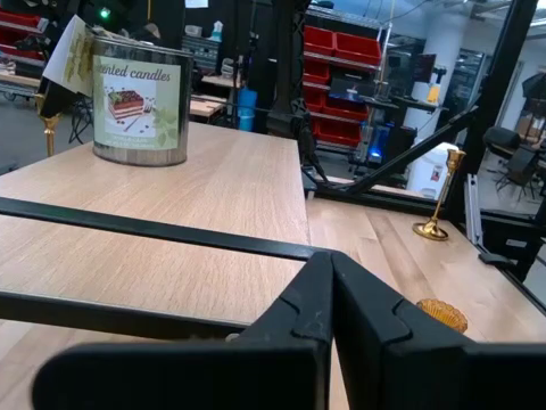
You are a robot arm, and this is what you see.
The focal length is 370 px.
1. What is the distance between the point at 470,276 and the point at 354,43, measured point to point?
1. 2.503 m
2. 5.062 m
2
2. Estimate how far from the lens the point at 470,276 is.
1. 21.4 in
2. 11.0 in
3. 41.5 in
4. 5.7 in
1
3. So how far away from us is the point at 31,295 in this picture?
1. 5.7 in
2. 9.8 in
1
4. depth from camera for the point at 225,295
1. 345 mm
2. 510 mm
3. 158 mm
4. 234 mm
3
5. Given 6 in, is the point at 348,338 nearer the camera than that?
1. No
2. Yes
2
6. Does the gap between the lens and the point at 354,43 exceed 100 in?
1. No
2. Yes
2
